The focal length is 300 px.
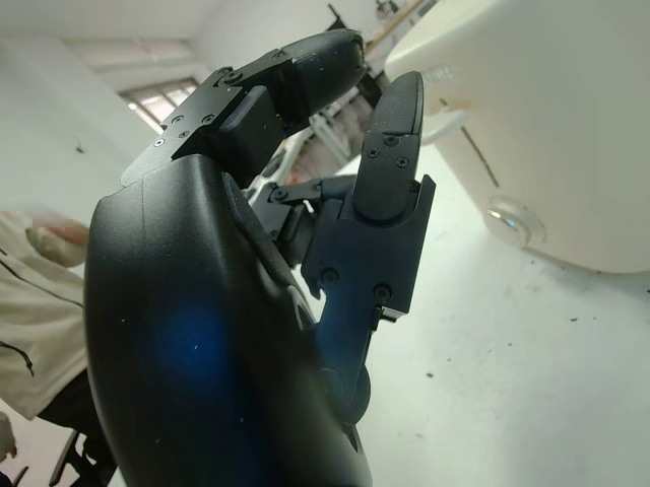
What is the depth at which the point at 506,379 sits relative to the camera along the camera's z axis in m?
0.156

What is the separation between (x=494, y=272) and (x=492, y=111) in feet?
0.409

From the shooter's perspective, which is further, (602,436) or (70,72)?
(70,72)

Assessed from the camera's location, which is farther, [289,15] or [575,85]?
[289,15]

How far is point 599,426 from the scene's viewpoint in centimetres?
11.7

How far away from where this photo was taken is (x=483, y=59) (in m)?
0.114

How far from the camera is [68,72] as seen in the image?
2322mm

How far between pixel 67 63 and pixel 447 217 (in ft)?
10.622

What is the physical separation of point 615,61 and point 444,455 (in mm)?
178

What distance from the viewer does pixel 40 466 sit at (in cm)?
121.7

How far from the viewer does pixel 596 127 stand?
0.341 ft

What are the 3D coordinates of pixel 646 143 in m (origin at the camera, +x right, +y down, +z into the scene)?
(0.112, -0.031, 0.098)

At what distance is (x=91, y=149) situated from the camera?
89.77 inches

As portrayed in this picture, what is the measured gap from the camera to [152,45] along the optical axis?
11.147ft

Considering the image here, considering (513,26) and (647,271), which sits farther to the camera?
(647,271)

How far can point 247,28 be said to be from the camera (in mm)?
3708

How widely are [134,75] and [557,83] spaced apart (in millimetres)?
3953

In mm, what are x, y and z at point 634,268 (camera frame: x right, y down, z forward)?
(146, 15, 136)

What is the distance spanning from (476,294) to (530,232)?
0.064m

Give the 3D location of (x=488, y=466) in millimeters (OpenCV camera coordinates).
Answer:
(78, 105, 135)

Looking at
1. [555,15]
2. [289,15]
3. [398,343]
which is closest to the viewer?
[555,15]

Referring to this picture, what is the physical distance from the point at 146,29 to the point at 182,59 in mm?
550

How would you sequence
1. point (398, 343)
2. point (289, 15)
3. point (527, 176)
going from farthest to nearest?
point (289, 15)
point (398, 343)
point (527, 176)
